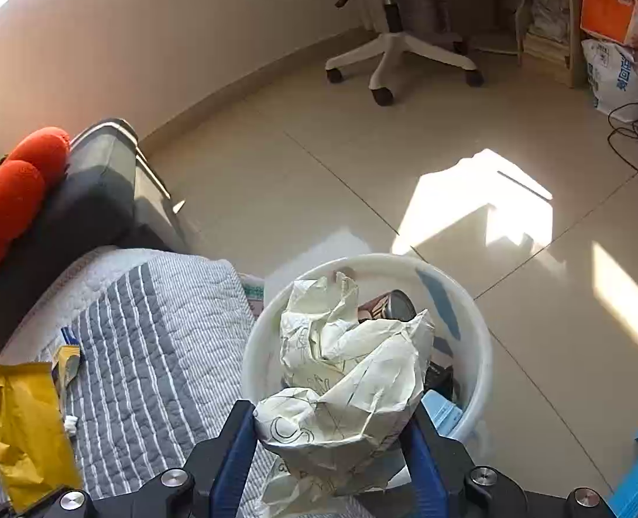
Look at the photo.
Who is nearer to the camera, the surface at (73, 72) or the surface at (367, 287)? -> The surface at (367, 287).
Pick the farther one: the surface at (405, 127) or the surface at (189, 31). -> The surface at (189, 31).
How far is the surface at (576, 245) from where the picture was taken (centimetres)? -> Approximately 57.0 cm.
Which is nearer in depth, the surface at (573, 393) or the surface at (240, 123)? -> The surface at (573, 393).
Give the 3D distance separating the surface at (367, 287) and the surface at (73, 72). Answer in centimetres. -> Approximately 154.5 cm.
